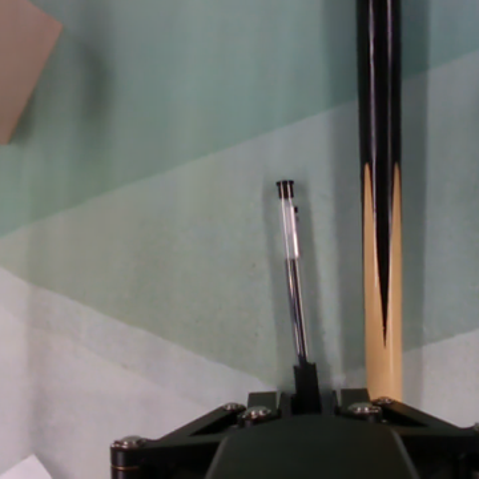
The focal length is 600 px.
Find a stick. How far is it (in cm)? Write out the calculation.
Position in the image: (386, 230)
Opposite edges: (362, 200), (399, 200)
Span in pixels = 399 - 362 = 37 px
True span ~ 1.6 cm
Distance = focal length * true span / span in pixels = 600 * 1.6 / 37 = 25.9 cm
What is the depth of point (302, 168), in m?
0.271
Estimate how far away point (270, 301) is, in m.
0.275
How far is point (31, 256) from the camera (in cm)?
27.3
